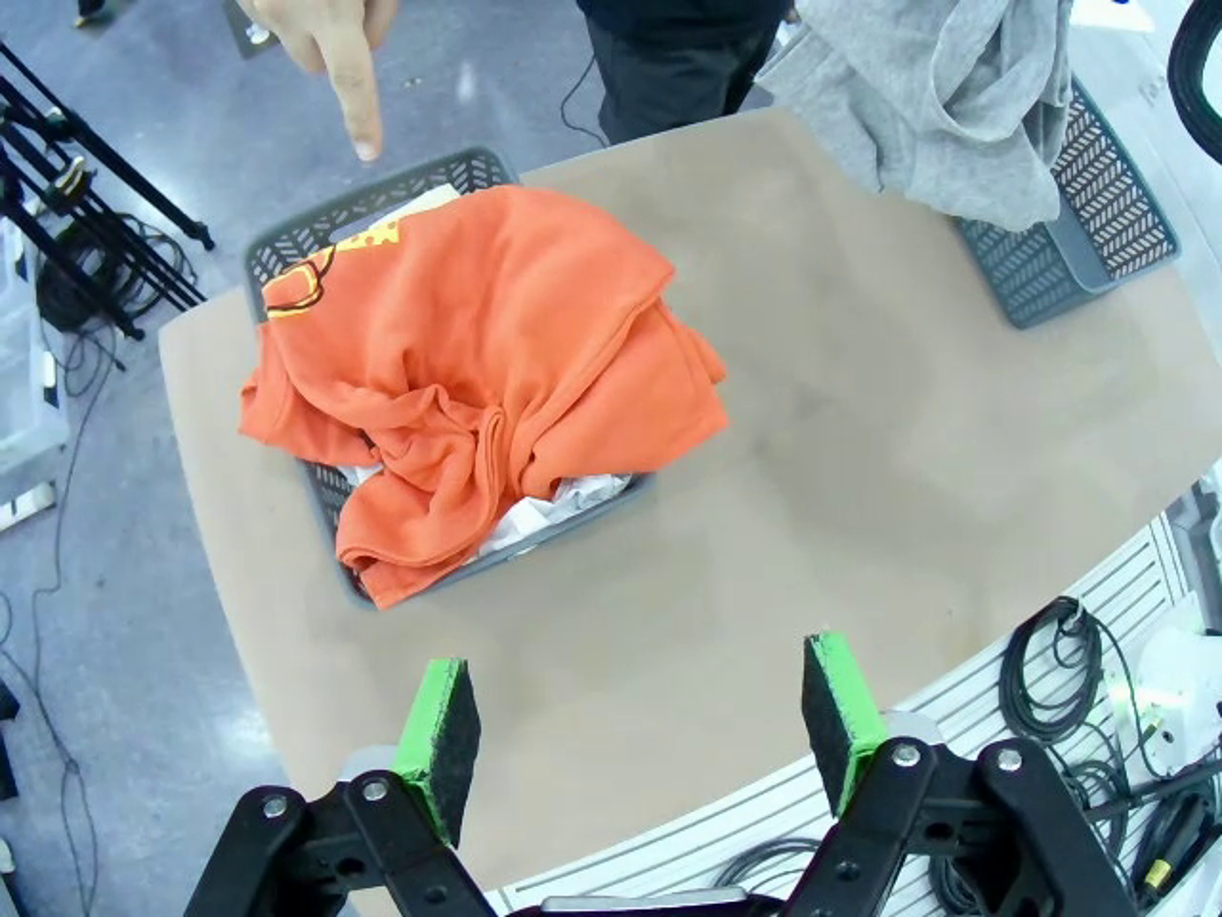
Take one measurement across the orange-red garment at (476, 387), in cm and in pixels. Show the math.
Real size ≈ 19.7 cm
Opposite edges: (391, 221), (531, 495)
Size in pixels = √((531 − 391)² + (495 − 221)²) = 308 px
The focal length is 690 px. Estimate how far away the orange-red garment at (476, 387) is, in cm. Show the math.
Distance = focal length × real size ÷ size in pixels = 690 × 19.7 ÷ 308 = 44.1 cm
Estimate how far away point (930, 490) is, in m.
0.597
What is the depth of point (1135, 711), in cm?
69.1
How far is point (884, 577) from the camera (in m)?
0.578
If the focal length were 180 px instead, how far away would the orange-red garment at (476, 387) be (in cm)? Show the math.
Distance = focal length × real size ÷ size in pixels = 180 × 19.7 ÷ 308 = 11.5 cm
